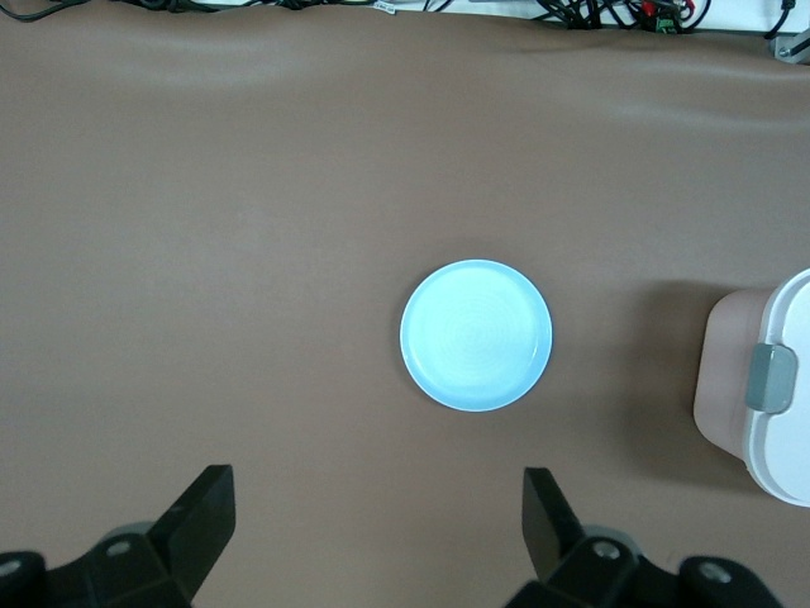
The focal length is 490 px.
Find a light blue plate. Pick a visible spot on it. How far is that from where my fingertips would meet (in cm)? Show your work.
Where the fingertips would meet: at (378, 495), depth ≈ 16.4 cm
Light blue plate: at (476, 319), depth ≈ 61.4 cm
Ahead = object depth - fingertip depth = 61.4 - 16.4 = 45.0 cm
Right of the fingertips ≈ 9.4 cm
Down from the fingertips ≈ -4.9 cm
Distance = sqrt(ahead^2 + right^2 + down^2) = sqrt(45.0^2 + 9.4^2 + (-4.9)^2) = 46.2 cm
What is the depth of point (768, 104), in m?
0.619
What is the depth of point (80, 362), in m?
0.614
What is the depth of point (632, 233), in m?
0.620
